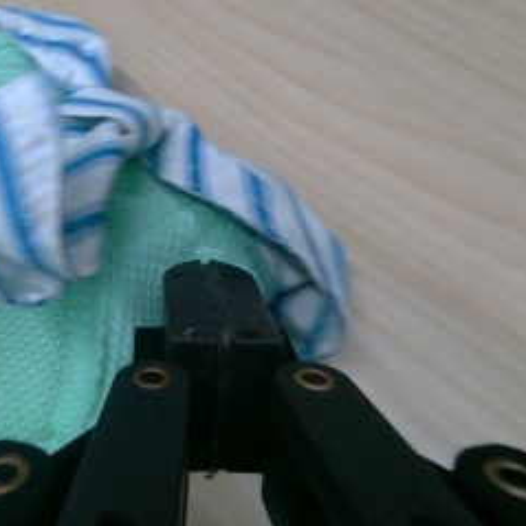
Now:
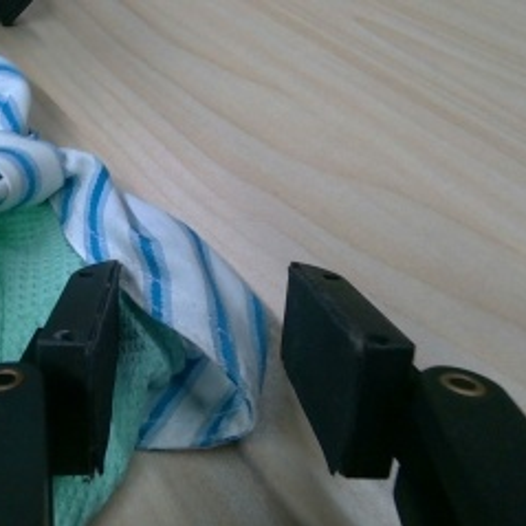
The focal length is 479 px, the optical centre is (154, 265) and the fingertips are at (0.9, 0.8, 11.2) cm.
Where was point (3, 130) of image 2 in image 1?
[99, 84]
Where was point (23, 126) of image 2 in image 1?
[111, 81]
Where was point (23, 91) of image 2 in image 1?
[104, 47]
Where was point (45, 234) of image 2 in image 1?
[134, 183]
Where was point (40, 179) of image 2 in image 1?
[151, 133]
